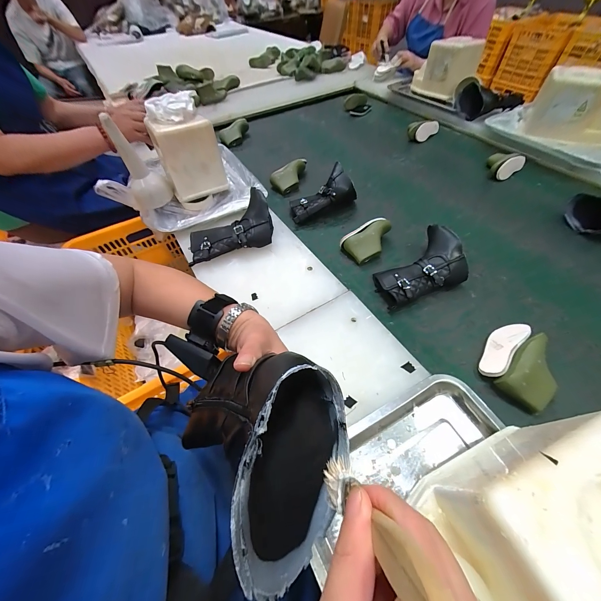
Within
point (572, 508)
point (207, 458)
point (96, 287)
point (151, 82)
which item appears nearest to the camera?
point (572, 508)

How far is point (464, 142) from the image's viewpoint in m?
1.00

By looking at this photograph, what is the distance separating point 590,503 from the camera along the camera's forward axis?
0.581 ft

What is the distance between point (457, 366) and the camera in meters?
0.46

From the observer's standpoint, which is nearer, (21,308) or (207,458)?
(21,308)

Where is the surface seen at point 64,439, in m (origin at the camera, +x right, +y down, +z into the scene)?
(-0.143, 0.084, 0.157)

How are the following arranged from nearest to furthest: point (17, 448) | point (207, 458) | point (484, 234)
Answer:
point (17, 448) < point (207, 458) < point (484, 234)

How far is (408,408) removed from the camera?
366 millimetres

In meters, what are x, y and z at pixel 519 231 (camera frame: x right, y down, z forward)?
(0.552, -0.174, 0.654)

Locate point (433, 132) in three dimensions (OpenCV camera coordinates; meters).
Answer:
(0.500, -0.632, 0.973)

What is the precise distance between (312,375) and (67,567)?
171 millimetres

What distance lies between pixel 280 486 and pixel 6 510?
0.14 m

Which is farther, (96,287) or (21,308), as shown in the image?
(96,287)

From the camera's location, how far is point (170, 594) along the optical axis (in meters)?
0.20

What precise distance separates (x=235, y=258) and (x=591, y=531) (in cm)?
57.1

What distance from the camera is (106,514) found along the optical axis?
160mm

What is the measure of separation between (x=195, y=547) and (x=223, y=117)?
1.22 m

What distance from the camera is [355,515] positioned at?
4.86 inches

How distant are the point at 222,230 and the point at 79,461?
496 mm

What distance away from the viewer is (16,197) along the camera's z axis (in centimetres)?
70.3

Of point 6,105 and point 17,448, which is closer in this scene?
point 17,448

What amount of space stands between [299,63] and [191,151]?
1.13 meters

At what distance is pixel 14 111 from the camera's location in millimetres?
692
